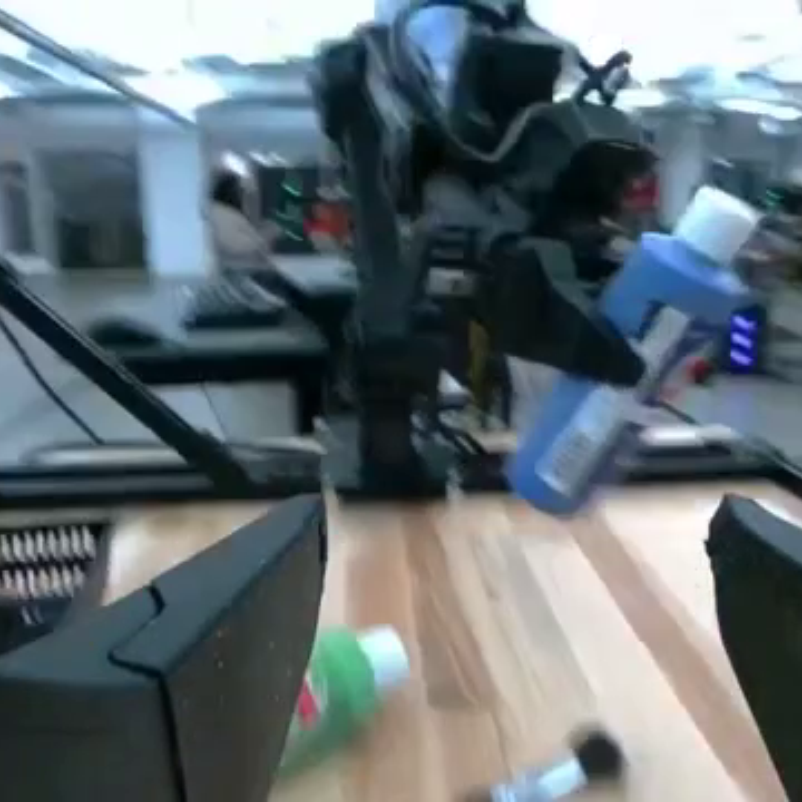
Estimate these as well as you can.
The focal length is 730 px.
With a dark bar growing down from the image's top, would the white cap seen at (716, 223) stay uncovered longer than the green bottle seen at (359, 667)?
No

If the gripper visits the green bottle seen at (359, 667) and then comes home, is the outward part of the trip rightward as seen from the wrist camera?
No

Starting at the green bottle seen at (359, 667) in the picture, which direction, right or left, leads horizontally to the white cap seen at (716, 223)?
Right

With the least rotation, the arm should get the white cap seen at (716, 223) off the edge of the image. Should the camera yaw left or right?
Left

